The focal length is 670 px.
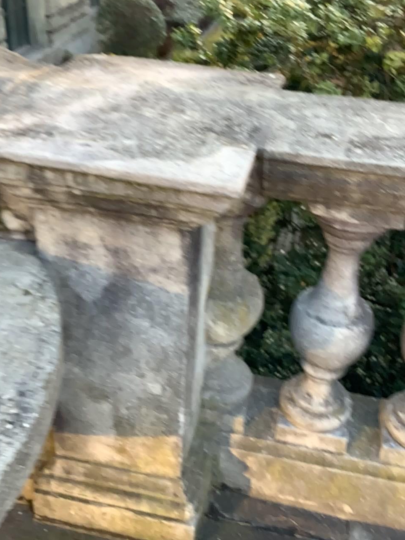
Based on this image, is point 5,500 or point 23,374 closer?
point 5,500

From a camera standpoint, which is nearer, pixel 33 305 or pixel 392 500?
pixel 33 305

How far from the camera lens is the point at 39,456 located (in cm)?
173

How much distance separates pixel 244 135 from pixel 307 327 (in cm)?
58

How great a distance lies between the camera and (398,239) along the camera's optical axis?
2.57 metres

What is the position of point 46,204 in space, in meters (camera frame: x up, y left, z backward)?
(0.13, 0.30, -1.29)

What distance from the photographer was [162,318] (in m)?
1.43

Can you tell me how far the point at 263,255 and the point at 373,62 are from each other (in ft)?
2.45

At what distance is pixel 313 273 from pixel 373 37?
33.2 inches

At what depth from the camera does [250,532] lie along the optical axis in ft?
5.88

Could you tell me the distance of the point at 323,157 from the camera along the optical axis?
1.25 metres

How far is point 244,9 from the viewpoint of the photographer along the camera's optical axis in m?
2.34

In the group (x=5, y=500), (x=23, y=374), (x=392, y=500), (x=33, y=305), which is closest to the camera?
(x=5, y=500)

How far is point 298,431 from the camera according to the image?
178cm

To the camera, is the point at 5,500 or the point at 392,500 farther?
the point at 392,500

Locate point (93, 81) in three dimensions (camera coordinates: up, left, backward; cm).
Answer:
(42, 24, -148)

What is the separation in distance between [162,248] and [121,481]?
0.69 metres

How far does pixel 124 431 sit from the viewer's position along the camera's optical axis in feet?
5.32

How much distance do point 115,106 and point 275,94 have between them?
0.39 metres

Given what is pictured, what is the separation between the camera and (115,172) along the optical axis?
1.13 metres

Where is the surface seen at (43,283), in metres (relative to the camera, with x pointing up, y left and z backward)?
(-0.03, 0.30, -1.29)

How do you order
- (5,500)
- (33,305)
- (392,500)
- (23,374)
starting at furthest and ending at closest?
(392,500) → (33,305) → (23,374) → (5,500)

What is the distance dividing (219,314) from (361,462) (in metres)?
0.57
